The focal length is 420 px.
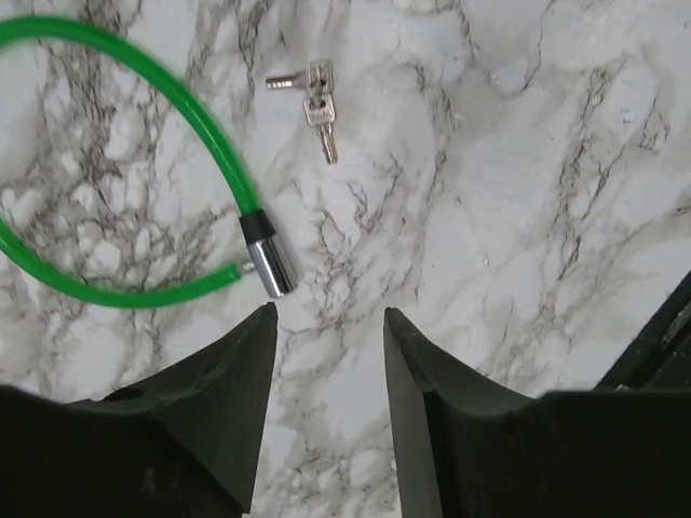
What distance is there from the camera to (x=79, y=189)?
29.5 cm

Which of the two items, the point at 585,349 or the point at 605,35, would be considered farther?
the point at 585,349

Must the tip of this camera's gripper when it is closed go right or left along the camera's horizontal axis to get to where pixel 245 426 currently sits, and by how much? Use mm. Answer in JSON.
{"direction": "left", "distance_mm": 19}

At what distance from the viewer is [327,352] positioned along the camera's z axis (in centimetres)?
31.4

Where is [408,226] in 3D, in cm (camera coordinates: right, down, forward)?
(3.9, -2.5, 27.5)

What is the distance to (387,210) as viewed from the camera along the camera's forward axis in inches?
10.76

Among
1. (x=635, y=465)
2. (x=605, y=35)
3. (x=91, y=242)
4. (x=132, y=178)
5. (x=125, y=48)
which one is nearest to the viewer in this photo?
(x=635, y=465)

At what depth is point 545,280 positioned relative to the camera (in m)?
0.275

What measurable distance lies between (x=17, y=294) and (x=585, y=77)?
1.404 feet

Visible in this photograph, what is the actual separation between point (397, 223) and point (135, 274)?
0.197m

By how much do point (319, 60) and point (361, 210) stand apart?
0.306 ft

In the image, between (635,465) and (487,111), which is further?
(487,111)

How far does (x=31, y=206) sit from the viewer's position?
30.5cm

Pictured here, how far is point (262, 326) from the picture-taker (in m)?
0.127

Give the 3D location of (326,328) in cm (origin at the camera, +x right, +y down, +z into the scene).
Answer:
(-1.6, 4.7, 30.8)

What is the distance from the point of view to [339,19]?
0.240 m

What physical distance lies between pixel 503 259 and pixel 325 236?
0.118 meters

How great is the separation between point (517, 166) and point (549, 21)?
0.257ft

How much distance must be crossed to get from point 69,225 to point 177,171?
0.099 metres

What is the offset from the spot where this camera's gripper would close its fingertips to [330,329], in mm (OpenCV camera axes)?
(-6, 29, 158)

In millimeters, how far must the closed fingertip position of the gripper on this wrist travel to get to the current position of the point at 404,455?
57

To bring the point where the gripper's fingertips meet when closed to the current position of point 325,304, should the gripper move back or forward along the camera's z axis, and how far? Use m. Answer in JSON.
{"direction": "forward", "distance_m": 0.152}

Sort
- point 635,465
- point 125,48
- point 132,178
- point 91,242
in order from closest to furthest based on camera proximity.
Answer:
1. point 635,465
2. point 125,48
3. point 132,178
4. point 91,242

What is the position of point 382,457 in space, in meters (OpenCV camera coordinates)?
(0.028, 0.156, 0.341)

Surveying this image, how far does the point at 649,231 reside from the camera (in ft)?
0.843

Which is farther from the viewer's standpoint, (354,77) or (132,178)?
(132,178)

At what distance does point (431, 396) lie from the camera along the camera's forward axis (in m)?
0.074
